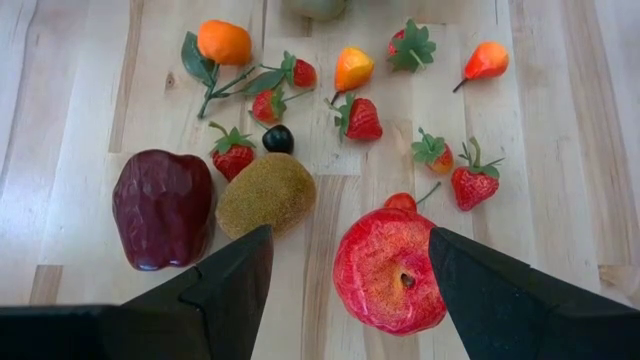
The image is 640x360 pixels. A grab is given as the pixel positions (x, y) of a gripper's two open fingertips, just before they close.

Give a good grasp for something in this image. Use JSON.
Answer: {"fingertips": [[323, 74], [384, 78]]}

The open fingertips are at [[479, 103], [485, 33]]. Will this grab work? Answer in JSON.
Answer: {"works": true}

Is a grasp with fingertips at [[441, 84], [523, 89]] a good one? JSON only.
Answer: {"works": false, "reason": "slips"}

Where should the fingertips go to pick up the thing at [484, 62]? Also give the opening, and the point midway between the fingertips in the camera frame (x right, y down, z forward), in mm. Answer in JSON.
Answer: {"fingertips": [[453, 67], [511, 68]], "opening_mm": 48, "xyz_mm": [134, -97, 270]}

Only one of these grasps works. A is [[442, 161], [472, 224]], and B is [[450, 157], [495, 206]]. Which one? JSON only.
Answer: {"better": "B", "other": "blocked"}

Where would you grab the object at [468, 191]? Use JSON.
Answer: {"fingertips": [[452, 156], [487, 217]]}

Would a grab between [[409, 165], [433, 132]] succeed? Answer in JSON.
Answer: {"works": true}

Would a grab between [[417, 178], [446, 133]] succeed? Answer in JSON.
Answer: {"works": true}

